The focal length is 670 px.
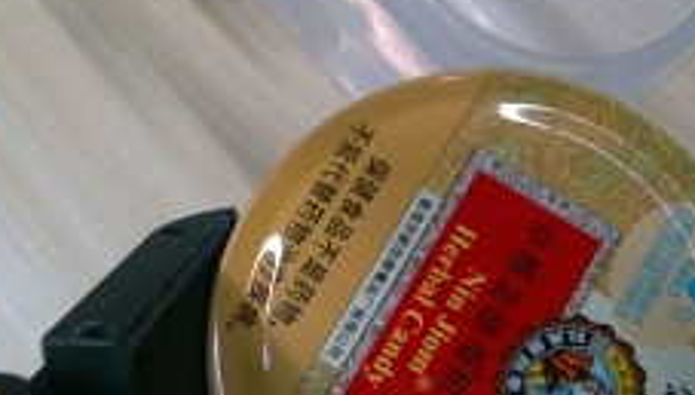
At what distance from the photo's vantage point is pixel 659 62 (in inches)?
9.36

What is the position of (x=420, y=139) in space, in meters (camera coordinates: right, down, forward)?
(0.009, -0.007, 0.080)

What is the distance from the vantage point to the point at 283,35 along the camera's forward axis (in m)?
0.248

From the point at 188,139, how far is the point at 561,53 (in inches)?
5.46

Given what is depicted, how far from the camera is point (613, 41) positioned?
0.243m

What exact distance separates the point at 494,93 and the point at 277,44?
6.97 inches

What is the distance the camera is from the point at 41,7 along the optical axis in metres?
0.254

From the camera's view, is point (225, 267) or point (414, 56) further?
point (414, 56)

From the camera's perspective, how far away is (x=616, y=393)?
0.073 m

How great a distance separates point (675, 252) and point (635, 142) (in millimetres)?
14

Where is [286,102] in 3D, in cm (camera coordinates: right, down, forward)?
(-2.1, -3.4, 24.0)

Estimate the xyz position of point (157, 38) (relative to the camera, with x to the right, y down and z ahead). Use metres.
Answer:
(-0.068, -0.058, 0.249)

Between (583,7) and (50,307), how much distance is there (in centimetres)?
21.5

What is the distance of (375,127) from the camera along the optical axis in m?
0.081

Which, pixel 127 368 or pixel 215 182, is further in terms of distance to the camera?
pixel 215 182

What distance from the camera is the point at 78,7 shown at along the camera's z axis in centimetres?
25.4

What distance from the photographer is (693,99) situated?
0.772 feet

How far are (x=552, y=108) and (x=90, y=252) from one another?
0.184 meters

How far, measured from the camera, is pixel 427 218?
79 mm

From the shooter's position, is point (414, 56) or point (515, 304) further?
point (414, 56)

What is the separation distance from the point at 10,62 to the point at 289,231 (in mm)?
207
